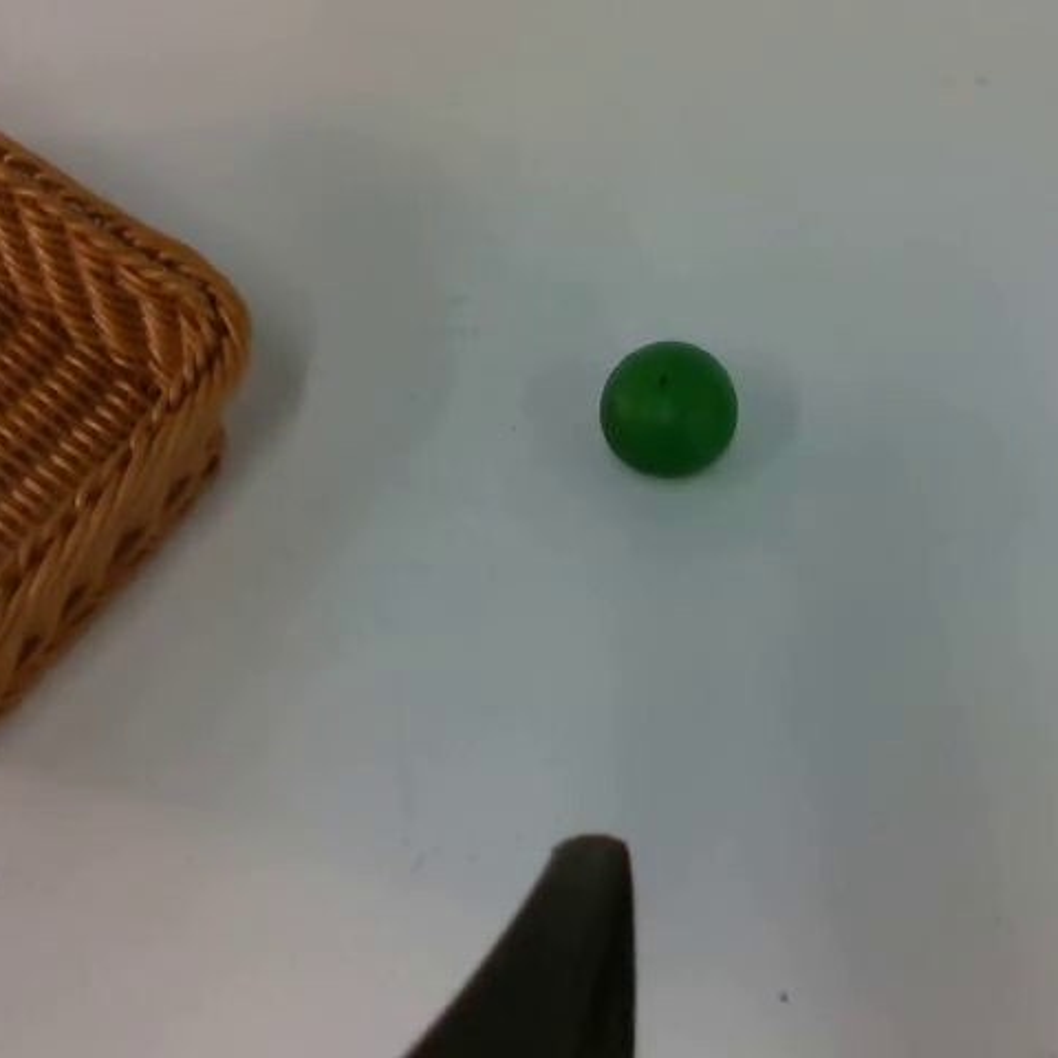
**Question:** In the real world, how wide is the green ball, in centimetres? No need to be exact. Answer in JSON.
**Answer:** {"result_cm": 4}

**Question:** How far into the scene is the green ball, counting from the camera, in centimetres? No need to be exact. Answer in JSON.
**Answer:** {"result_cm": 42}

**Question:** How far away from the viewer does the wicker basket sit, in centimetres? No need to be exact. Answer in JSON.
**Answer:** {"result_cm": 45}

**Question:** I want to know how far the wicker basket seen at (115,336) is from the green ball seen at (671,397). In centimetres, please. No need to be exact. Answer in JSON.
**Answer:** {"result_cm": 19}

